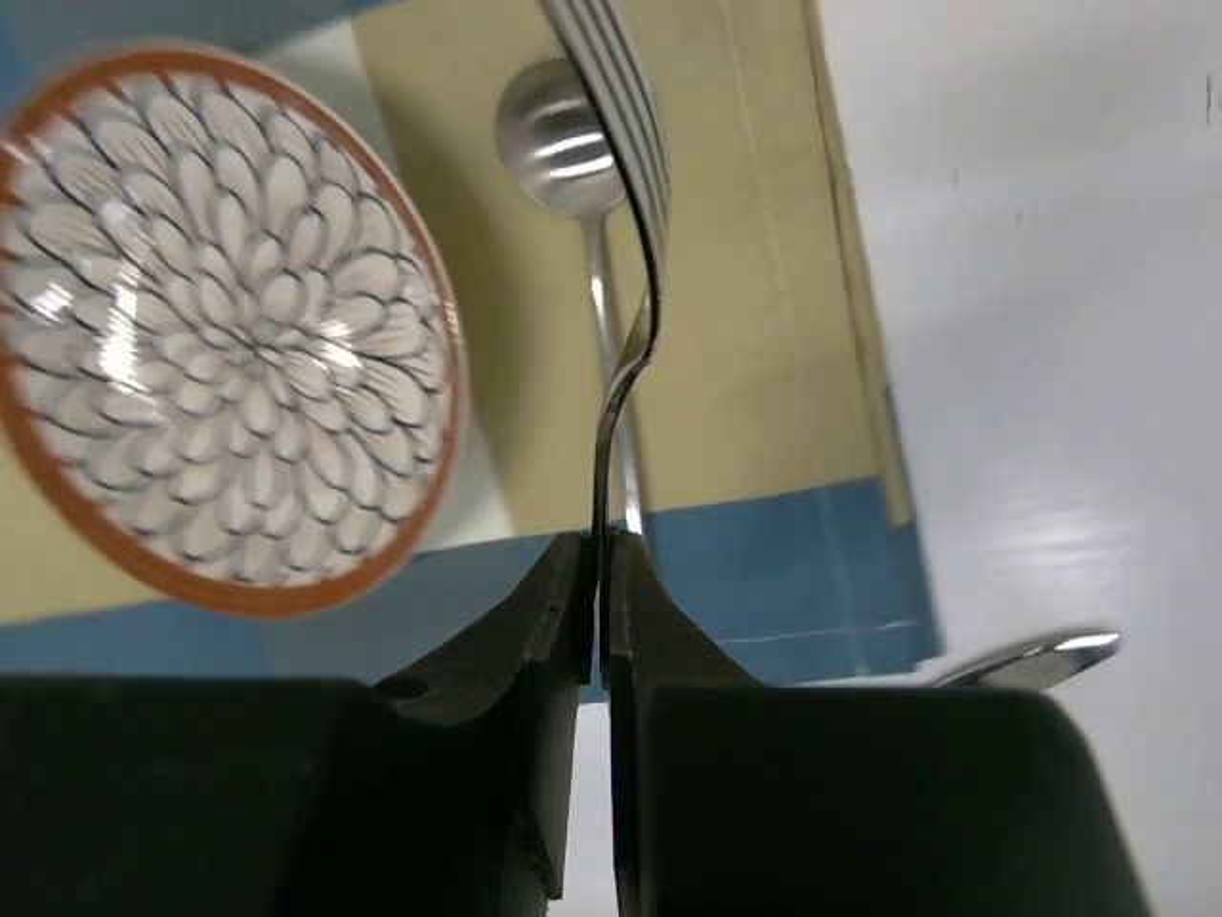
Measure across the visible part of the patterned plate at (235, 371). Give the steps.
Physical span ≈ 20.1 cm
Edges: (232, 58), (232, 610)
Span in pixels = 610 − 58 = 552 px
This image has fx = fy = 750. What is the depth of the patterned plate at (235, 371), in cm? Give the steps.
Depth = focal length × physical span ÷ span in pixels = 750 × 20.1 ÷ 552 = 27.3 cm
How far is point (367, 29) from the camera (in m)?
0.255
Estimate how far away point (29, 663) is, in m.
0.378
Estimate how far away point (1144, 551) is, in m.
0.255
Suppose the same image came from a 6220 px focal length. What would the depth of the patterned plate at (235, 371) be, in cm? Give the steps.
Depth = focal length × physical span ÷ span in pixels = 6220 × 20.1 ÷ 552 = 226.5 cm
